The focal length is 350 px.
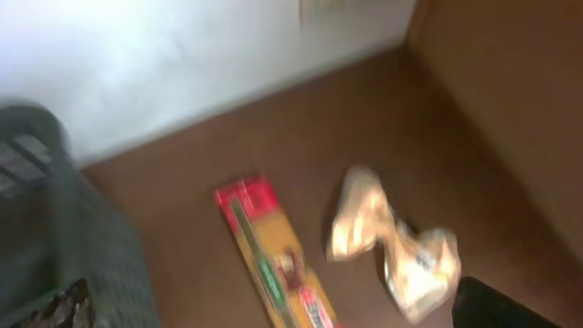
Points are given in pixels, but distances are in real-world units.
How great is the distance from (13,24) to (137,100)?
0.632ft

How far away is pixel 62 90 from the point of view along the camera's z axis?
1.522ft

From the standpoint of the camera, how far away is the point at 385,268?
50.7cm

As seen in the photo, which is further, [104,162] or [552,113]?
[104,162]

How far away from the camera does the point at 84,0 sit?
0.38 meters

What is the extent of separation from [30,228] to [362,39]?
0.63 meters

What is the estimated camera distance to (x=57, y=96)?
46.9cm

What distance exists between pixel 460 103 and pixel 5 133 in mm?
672

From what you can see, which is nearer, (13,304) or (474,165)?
(13,304)

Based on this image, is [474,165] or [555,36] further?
[474,165]

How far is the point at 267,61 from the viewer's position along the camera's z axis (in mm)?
594

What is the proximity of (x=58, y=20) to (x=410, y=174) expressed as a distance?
534mm

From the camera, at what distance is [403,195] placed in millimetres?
569

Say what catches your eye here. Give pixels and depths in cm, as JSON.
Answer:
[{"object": "basket", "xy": [23, 212], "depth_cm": 46.6}]

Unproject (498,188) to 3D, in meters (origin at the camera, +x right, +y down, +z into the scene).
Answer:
(0.331, 0.040, 0.570)

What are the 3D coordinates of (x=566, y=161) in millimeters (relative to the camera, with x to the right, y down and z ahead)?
(371, -3, 484)

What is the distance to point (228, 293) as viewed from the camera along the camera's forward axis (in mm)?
510

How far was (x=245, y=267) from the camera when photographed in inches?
20.71
